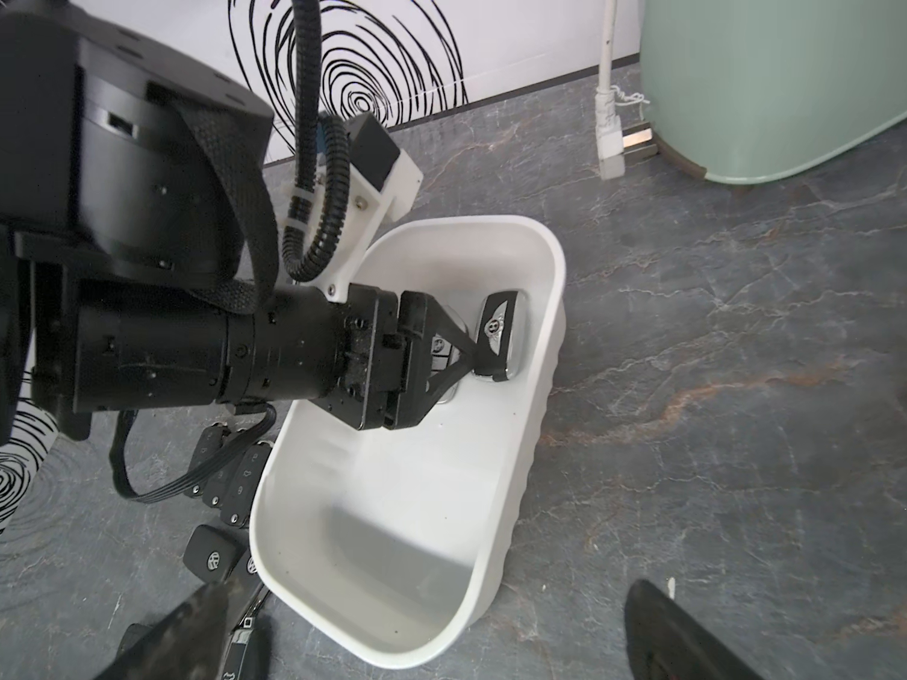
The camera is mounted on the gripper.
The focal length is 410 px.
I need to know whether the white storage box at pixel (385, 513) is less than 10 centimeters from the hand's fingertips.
no
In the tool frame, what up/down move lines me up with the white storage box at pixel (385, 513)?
down: 12.9 centimeters
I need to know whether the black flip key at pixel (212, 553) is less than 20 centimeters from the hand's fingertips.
no
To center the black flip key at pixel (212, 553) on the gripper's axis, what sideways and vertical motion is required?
left: 17.5 centimeters, down: 18.9 centimeters
